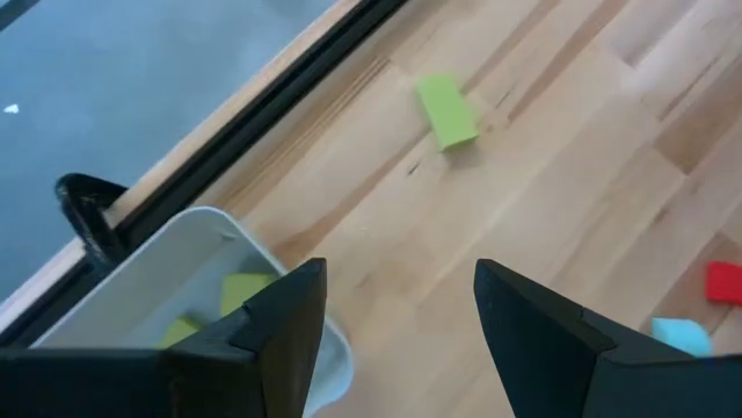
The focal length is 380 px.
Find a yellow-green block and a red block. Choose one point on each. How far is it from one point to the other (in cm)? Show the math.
Yellow-green block: pixel (449, 112), depth ~ 29.8 cm
Red block: pixel (722, 272), depth ~ 28.3 cm
Difference in the image plane ~ 24.1 cm
Depth difference = 29.8 - 28.3 = 1.5 cm
Straight-line distance = sqrt(difference in the image plane**2 + depth difference**2) = sqrt(24.1**2 + 1.5**2) = 24.1 cm
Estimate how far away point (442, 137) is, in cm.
29.5
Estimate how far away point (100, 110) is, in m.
1.200
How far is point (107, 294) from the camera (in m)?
0.217
